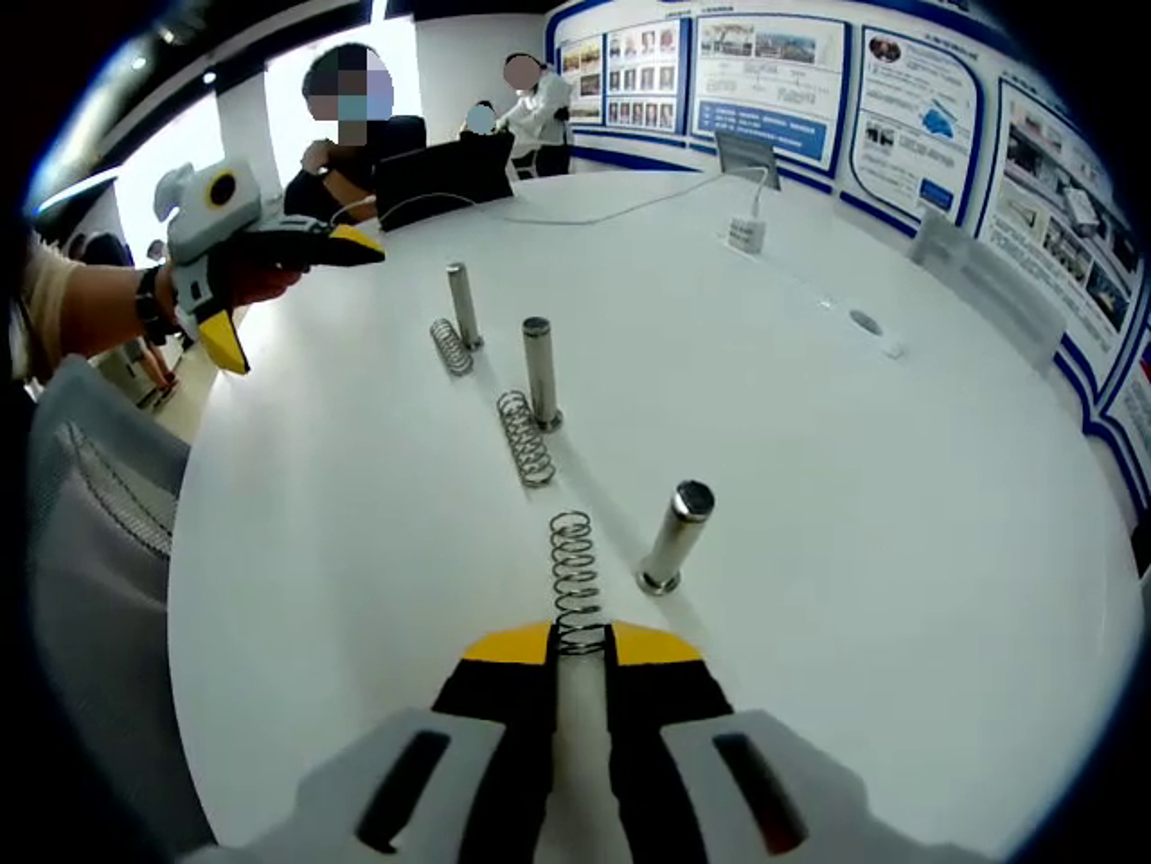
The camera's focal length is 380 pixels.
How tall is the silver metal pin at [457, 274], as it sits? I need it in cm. 5.5
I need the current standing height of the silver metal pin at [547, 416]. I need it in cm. 5.7
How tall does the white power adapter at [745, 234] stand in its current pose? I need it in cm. 4.0
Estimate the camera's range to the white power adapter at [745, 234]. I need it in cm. 34.0
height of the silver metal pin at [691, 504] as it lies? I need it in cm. 5.7
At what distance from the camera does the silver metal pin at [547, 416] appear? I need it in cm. 18.0
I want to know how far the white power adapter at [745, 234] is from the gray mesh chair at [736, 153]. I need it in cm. 158.2
